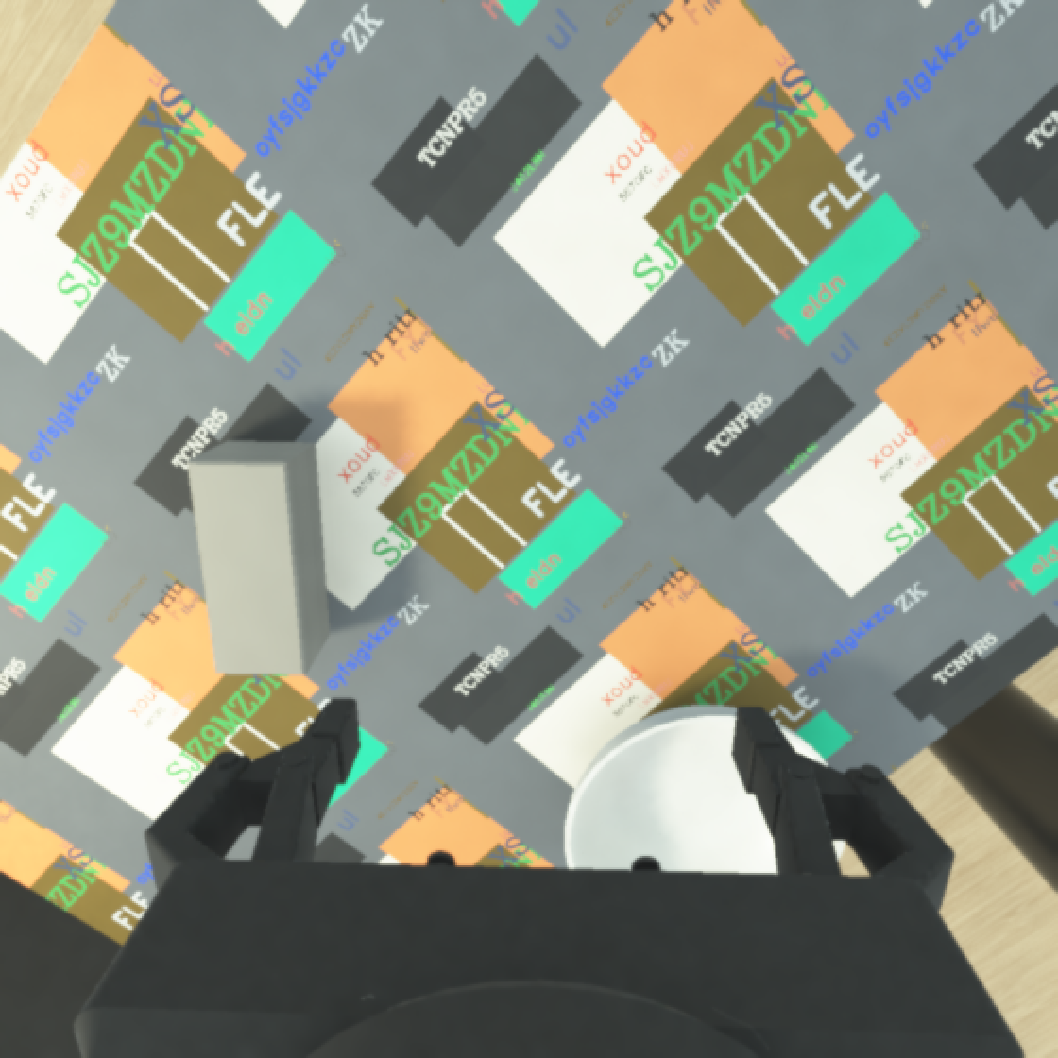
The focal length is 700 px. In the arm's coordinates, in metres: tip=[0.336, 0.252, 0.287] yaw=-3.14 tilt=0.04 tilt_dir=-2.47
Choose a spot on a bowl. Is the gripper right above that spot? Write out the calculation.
Bowl: at (671, 798)
Going straight down, the gripper lands at: (535, 499)
Offset right in the image ≈ 0.086 m
Offset up in the image ≈ -0.189 m
Image right, in the arm's axes = (cos(yaw), sin(yaw)) = (cos(-3.14), sin(-3.14)) = (-1.000, -0.002)
Image up, in the arm's axes = (-sin(yaw), cos(yaw)) = (0.002, -1.000)
Move = offset right × image right + offset up × image up = 0.086 × (-1.000, -0.002) + (-0.189) × (0.002, -1.000) = (-0.086, 0.189) m
Target = tip + move = (0.336, 0.252) + (-0.086, 0.189) = (0.250, 0.441) m
Length of the move = √((-0.086)² + 0.189²) = 0.208 m
Lined up (within 0.02 m)? 0.208 ≥ 0.02, so no
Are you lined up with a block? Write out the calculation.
Block: at (261, 556)
Going straight down, the gripper lands at: (535, 499)
Offset right in the image ≈ -0.131 m
Offset up in the image ≈ -0.016 m
Image right, in the arm's axes = (cos(yaw), sin(yaw)) = (cos(-3.14), sin(-3.14)) = (-1.000, -0.002)
Image up, in the arm's axes = (-sin(yaw), cos(yaw)) = (0.002, -1.000)
Move = offset right × image right + offset up × image up = -0.131 × (-1.000, -0.002) + (-0.016) × (0.002, -1.000) = (0.131, 0.016) m
Target = tip + move = (0.336, 0.252) + (0.131, 0.016) = (0.467, 0.268) m
Length of the move = √(0.131² + 0.016²) = 0.132 m
Lined up (within 0.02 m)? 0.132 ≥ 0.02, so no
